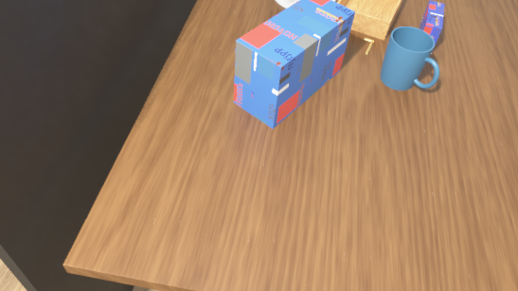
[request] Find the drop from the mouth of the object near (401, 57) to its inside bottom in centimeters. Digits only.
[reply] 10.4
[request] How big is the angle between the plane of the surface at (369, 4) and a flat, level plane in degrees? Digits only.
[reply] 0
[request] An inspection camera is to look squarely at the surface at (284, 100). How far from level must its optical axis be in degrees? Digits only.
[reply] 0
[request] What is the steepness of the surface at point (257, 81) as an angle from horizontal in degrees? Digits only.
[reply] 90
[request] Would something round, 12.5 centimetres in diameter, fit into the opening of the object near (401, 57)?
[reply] no
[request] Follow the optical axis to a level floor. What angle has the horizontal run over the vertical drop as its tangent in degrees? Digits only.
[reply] 39
